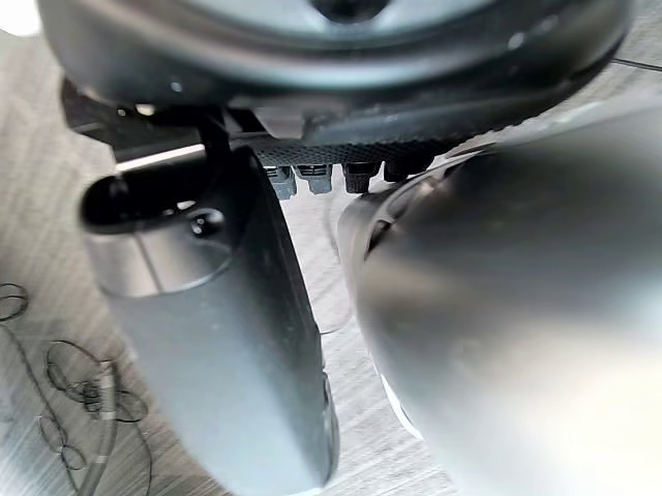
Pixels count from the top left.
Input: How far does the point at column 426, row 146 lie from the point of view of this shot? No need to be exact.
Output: 10 centimetres
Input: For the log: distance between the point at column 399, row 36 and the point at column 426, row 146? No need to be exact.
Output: 6 centimetres
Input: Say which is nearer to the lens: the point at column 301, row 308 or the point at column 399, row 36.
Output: the point at column 399, row 36
